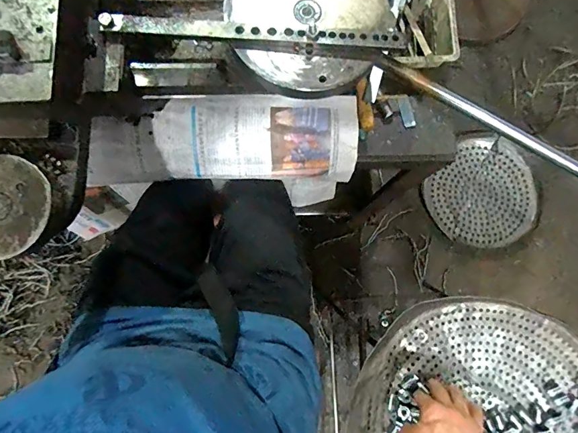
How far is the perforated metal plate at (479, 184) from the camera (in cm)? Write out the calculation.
Opposite edges: (421, 192), (537, 192)
Real size ≈ 39.0 cm
Apparent size = 537 - 421 = 116 px
Focal length ≈ 380 px
Distance from the camera = focal length · real size / apparent size = 380 · 39.0 / 116 = 127.8 cm
